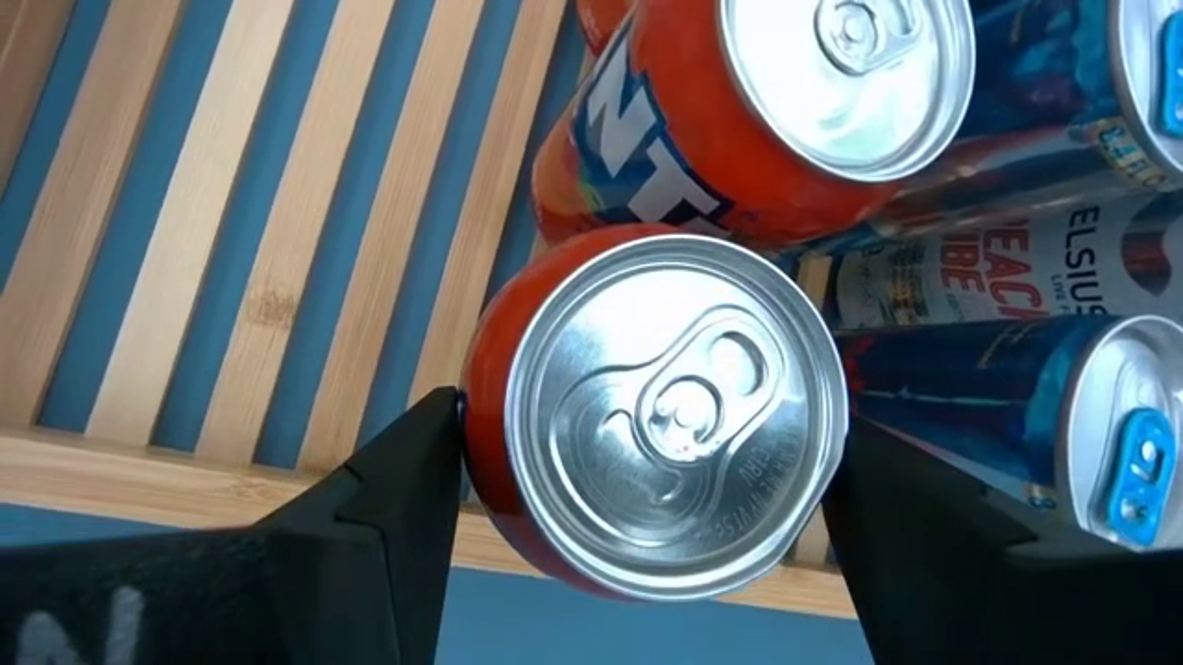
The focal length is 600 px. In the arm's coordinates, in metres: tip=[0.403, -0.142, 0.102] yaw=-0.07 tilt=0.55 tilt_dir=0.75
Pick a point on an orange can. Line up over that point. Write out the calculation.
Orange can: pixel (658, 416)
Spot straight below the gripper: (660, 434)
Gap right in the picture ≈ -0.011 m
Gap up in the picture ≈ 0.005 m
Picture right, in the arm's axes = (cos(yaw), sin(yaw)) = (cos(-0.07), sin(-0.07)) = (0.998, -0.070)
Picture up, in the arm's axes = (-sin(yaw), cos(yaw)) = (0.070, 0.998)
Move = gap right × picture right + gap up × picture up = -0.011 × (0.998, -0.070) + 0.005 × (0.070, 0.998) = (-0.011, 0.006) m
Target = tip + move = (0.403, -0.142) + (-0.011, 0.006) = (0.392, -0.136) m
Distance to move = √((-0.011)² + 0.006²) = 0.013 m
Lined up to begin with (within 0.02 m)? 0.013 < 0.02, so yes
